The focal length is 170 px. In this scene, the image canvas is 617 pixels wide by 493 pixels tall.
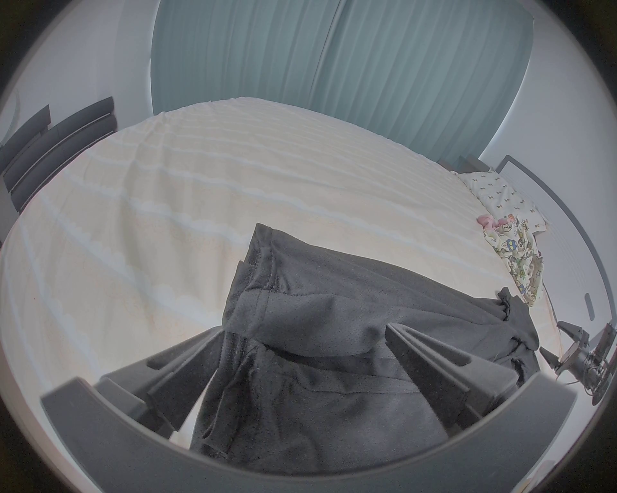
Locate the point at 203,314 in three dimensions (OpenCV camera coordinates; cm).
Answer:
(-7.5, 4.9, 10.2)

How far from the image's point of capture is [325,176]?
274mm

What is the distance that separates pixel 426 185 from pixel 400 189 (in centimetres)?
21.8

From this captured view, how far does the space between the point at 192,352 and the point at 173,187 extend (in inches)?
7.97

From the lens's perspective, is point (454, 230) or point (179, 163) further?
point (454, 230)

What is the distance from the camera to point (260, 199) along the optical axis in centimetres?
19.3

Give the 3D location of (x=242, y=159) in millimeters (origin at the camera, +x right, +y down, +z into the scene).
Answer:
(-108, -144, 246)

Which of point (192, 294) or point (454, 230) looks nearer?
point (192, 294)

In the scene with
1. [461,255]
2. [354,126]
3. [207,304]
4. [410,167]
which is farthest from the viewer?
[354,126]

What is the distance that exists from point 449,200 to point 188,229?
0.686 m

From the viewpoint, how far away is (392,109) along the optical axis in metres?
0.992

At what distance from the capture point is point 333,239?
183 mm

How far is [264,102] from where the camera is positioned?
2.503ft

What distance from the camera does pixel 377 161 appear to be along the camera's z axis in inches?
17.19

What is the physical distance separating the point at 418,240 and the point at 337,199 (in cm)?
14.4

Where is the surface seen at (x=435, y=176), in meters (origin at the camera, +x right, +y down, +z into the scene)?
(0.594, -0.329, 0.625)

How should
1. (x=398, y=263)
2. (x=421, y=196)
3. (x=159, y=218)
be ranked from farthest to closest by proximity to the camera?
(x=421, y=196) > (x=398, y=263) > (x=159, y=218)

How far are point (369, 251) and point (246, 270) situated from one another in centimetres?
13.4

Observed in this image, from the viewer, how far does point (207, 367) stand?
0.061m

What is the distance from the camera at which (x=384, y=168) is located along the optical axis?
41.3cm

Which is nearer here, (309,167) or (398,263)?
(398,263)

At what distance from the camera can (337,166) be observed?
319 mm

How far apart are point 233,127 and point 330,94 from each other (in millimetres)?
1131
